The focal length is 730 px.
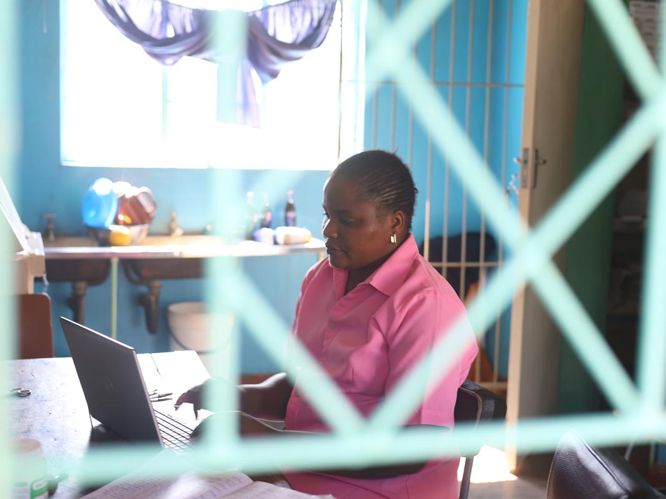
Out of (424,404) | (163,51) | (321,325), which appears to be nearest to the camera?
(424,404)

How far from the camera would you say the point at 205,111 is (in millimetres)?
4271

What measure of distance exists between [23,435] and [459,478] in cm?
205

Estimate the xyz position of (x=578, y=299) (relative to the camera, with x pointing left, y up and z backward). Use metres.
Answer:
(-1.12, -0.23, -3.33)

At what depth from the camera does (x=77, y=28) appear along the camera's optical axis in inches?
157

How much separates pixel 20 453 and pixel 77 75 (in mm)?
3373

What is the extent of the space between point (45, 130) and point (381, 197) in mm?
2955

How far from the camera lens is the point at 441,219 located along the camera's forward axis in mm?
4549

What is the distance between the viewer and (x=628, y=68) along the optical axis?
337cm

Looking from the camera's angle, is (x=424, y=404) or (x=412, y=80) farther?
(x=412, y=80)

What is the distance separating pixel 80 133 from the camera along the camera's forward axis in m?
4.10

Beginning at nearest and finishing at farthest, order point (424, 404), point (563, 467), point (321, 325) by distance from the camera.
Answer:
point (563, 467) → point (424, 404) → point (321, 325)

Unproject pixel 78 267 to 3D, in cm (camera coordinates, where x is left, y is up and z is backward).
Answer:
(129, -9, -370)

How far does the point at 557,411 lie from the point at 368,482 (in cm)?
218

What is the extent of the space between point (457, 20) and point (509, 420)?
251 cm

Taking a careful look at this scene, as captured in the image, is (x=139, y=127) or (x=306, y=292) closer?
(x=306, y=292)

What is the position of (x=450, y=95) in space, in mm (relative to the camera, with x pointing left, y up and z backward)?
(-659, 868, -4085)

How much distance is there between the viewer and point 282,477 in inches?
49.7

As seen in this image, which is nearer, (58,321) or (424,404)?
(424,404)

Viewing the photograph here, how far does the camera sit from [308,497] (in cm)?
109

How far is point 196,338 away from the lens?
3945 mm

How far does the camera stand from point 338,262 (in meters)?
1.58

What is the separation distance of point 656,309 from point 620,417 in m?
0.46
